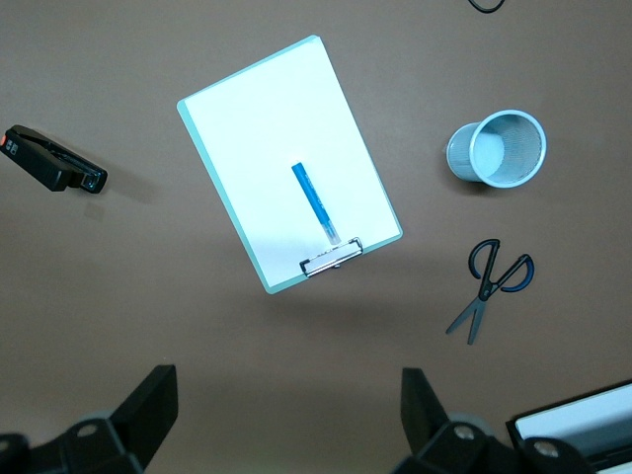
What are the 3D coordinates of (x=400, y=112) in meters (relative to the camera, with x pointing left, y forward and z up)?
(-0.115, 0.534, 0.177)

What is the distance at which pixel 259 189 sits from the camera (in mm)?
555

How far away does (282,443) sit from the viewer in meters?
0.615

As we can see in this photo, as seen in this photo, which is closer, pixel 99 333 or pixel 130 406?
pixel 130 406

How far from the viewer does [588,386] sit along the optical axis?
582 millimetres

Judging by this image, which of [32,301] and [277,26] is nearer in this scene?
[277,26]

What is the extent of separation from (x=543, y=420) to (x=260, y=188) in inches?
21.65

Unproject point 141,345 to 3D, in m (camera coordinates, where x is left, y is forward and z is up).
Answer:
(0.278, 0.598, -0.167)

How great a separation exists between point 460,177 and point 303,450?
0.491 meters

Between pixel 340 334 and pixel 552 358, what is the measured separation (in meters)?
0.327

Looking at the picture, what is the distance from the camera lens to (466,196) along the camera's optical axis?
548 mm

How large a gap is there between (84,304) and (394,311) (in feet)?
1.574

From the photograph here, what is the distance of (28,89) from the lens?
1.786 feet

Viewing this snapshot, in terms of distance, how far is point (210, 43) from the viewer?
528 millimetres

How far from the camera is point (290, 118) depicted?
53.9 cm

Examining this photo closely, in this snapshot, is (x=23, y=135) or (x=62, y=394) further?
(x=62, y=394)

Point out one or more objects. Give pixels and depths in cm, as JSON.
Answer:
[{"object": "mint clipboard", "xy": [268, 118], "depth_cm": 54.0}, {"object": "blue marker", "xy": [316, 202], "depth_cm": 54.6}]

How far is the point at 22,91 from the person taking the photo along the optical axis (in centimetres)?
54.5
